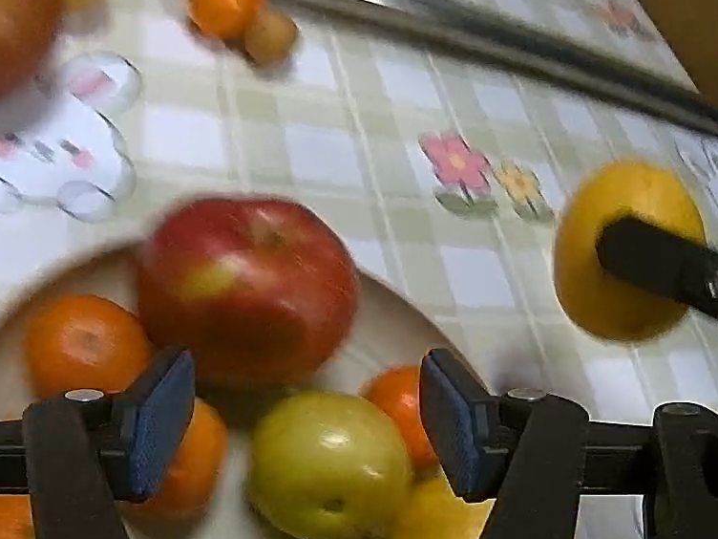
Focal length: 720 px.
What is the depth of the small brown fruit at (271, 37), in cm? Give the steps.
Actual size ≈ 2.9 cm
Edges: (252, 65), (287, 15)
Size in the image = √((287 - 252)² + (65 - 15)²) = 61 px
Depth = focal length · actual size / size in the image = 720 · 2.9 / 61 = 34.2 cm
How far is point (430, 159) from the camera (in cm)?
34.9
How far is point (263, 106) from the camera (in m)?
0.327
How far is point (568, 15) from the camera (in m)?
0.539
